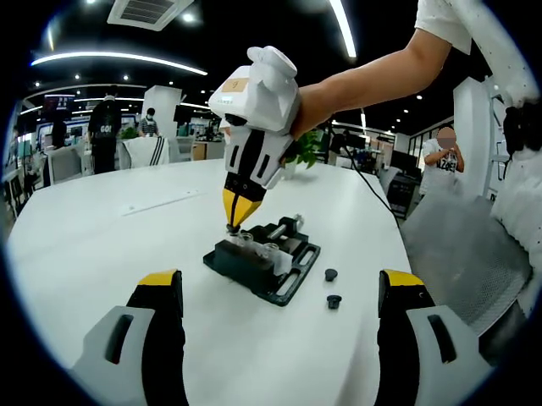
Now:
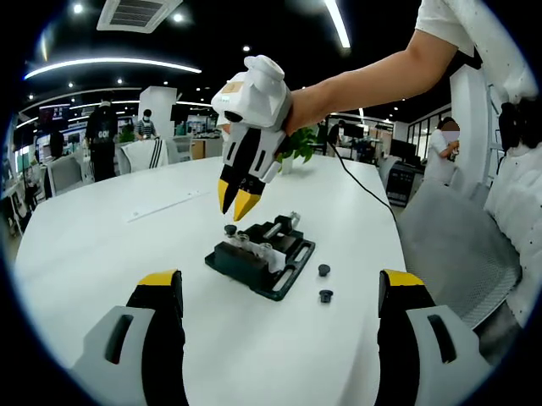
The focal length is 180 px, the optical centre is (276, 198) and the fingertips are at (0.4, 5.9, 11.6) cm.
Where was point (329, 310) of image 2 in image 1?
[337, 316]
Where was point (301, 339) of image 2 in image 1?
[307, 347]
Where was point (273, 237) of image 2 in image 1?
[277, 239]
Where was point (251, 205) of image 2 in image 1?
[252, 211]
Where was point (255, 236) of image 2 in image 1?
[258, 237]
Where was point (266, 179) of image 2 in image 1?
[269, 186]
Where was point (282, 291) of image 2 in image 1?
[287, 296]
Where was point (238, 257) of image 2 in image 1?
[240, 257]
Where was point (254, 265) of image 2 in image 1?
[258, 265]
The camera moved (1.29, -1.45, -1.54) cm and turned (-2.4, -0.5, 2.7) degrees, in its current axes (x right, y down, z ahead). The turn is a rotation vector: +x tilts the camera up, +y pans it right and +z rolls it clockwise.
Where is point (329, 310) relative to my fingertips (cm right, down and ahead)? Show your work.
Same point in image 1: (337, 316)
Lens distortion: too large to triangulate
Estimated depth ~ 20.3 cm
Right of the camera ~ 7.3 cm
Down from the camera ~ 15.4 cm
Offset = (right, down, depth) - fingertips = (7.3, 15.4, 20.3) - (0.4, 5.9, 11.6) = (6.9, 9.5, 8.7) cm
Between the fingers? no
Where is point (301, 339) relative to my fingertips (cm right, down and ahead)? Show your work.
Same point in image 1: (307, 347)
Lens distortion: too large to triangulate
Estimated depth ~ 16.0 cm
Right of the camera ~ 3.0 cm
Down from the camera ~ 16.5 cm
Offset = (right, down, depth) - fingertips = (3.0, 16.5, 16.0) - (0.4, 5.9, 11.6) = (2.6, 10.6, 4.4) cm
Between the fingers? no
